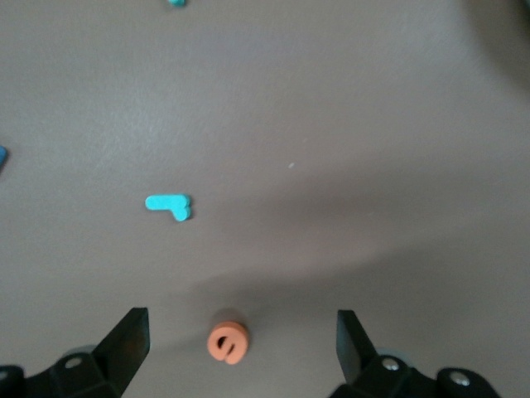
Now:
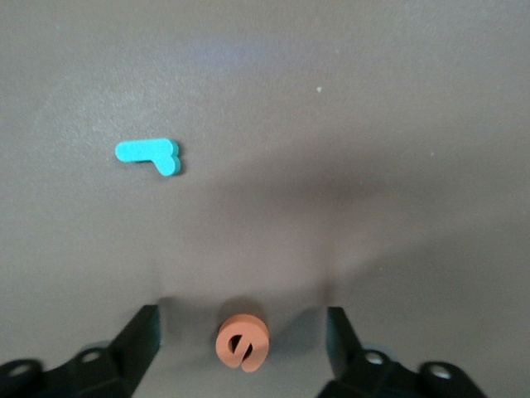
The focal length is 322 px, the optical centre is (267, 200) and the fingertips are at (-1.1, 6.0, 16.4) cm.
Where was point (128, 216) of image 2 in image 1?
[150, 248]
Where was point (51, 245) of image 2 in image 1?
[90, 265]
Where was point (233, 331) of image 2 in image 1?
[221, 333]
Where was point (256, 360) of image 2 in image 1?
[236, 355]
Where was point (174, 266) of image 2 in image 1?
[180, 282]
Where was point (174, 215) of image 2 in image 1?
[183, 247]
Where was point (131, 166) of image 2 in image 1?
[155, 213]
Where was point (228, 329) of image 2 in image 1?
[217, 332]
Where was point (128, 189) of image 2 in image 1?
[152, 229]
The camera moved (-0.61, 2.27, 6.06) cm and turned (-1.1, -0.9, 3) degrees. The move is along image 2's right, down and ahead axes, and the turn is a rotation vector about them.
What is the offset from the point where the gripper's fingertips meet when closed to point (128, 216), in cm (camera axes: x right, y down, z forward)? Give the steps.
Match in image 1: (150, 248)
Lens distortion: small
Without the rotation = (150, 248) rotated by (1.1, 0.9, -3) degrees = (158, 247)
Shift in y = 247 - 216 = 31 px
Pixels from centre = 247 - 200 = 47 px
Depth = (focal length · move down - pixels from centre · move ahead) / shift = (322 · 2.27 - 47 · 6.06) / 31 = (730.94 - 284.82) / 31 = 446.12 / 31 = 14.4 cm
Right of the camera = (x - centre x) · depth / focal length = (128 - 267) · 14.4 / 322 = -6.2 cm
Down from the camera = (y - centre y) · depth / focal length = (216 - 200) · 14.4 / 322 = 0.7 cm
From the fingertips = (right, down, depth) - fingertips = (-6.2, 0.7, 14.4) - (-1.1, 6.0, 16.4) = (-5.1, -5.3, -2.0) cm
If I closed now, would that point be between the fingertips? no
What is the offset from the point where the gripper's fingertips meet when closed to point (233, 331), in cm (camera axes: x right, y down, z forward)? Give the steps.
Match in image 1: (221, 333)
Lens distortion: small
Without the rotation = (221, 333) rotated by (1.1, 0.9, -3) degrees = (233, 328)
Shift in y = 328 - 331 = -3 px, too small to triangulate
Depth by eye ≈ 15.2 cm
Right of the camera = (x - centre x) · depth / focal length = (233 - 267) · 15.2 / 322 = -1.6 cm
Down from the camera = (y - centre y) · depth / focal length = (331 - 200) · 15.2 / 322 = 6.2 cm
From the fingertips = (right, down, depth) - fingertips = (-1.6, 6.2, 15.2) - (-1.1, 6.0, 16.4) = (-0.5, 0.2, -1.2) cm
If I closed now, would that point be between the fingertips? yes
